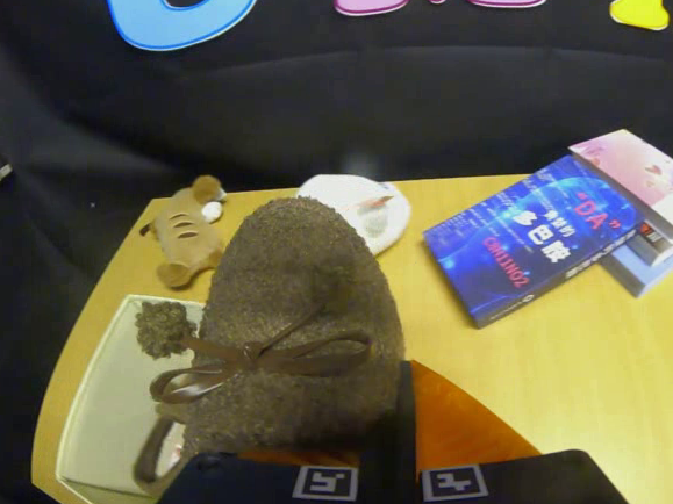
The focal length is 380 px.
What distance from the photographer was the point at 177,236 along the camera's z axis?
575 millimetres

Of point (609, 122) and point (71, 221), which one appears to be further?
point (71, 221)

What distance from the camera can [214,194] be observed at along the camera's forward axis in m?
0.68

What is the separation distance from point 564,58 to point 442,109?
0.26 meters

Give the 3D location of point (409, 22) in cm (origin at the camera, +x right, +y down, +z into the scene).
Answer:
(10.3, -41.5, 49.3)

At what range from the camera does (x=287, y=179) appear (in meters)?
0.78

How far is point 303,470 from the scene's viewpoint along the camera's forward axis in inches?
2.89

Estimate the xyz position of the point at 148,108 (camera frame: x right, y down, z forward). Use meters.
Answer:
(-0.391, -0.312, 0.650)

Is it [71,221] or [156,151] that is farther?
[71,221]

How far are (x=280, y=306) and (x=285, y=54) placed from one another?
0.58 meters

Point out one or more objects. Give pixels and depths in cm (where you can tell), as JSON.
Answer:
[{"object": "blue book", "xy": [530, 247], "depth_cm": 42.8}, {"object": "dark brown ribbon bow", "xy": [257, 360], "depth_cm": 12.2}, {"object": "small brown plush toy", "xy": [187, 234], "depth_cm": 57.9}, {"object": "small pompom", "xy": [162, 329]}, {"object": "pale storage box", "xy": [106, 416]}, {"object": "brown fuzzy shoe", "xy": [298, 329], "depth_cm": 13.1}]

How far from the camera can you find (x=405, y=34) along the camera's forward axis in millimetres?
511

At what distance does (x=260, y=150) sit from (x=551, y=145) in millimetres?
596

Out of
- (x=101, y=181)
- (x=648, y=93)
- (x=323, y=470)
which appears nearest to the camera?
(x=323, y=470)

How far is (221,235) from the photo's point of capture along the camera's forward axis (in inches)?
25.62

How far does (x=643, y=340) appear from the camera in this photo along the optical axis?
0.35m

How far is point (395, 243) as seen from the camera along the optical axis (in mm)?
568

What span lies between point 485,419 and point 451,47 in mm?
631
